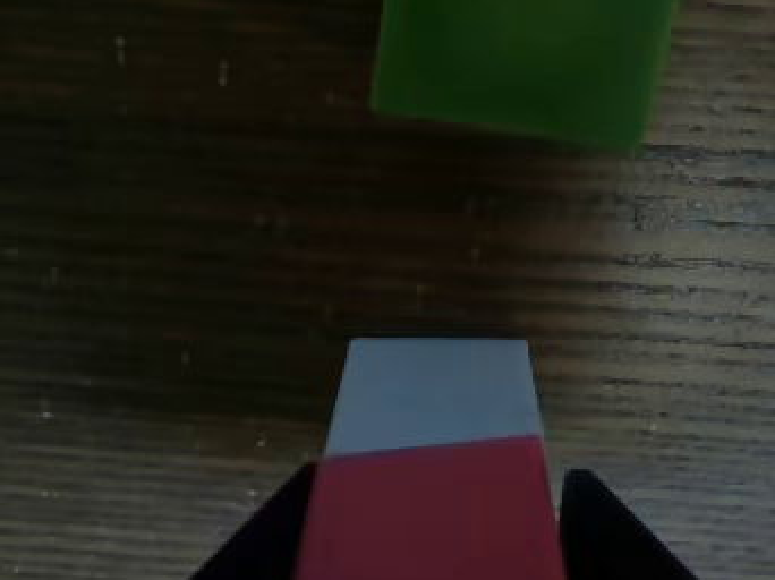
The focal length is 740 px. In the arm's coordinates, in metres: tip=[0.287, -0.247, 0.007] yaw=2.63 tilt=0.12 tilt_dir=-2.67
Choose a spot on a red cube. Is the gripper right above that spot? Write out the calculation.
Red cube: pixel (424, 558)
Where the gripper would land: (438, 433)
Error right in the image ~ -0.001 m
Error up in the image ~ 0.017 m (measured in the arm's xy plane; from this camera angle, the point appears below the landing spot)
Image right, in the arm's axes = (cos(yaw), sin(yaw)) = (cos(2.63), sin(2.63)) = (-0.872, 0.490)
Image up, in the arm's axes = (-sin(yaw), cos(yaw)) = (-0.490, -0.872)
Move = error right * image right + error up * image up = -0.001 * (-0.872, 0.490) + 0.017 * (-0.490, -0.872) = (-0.007, -0.015) m
Target = tip + move = (0.287, -0.247) + (-0.007, -0.015) = (0.280, -0.262) m
Distance to move = sqrt((-0.007)**2 + (-0.015)**2) = 0.017 m
Lined up (within 0.02 m)? 0.017 < 0.02, so yes
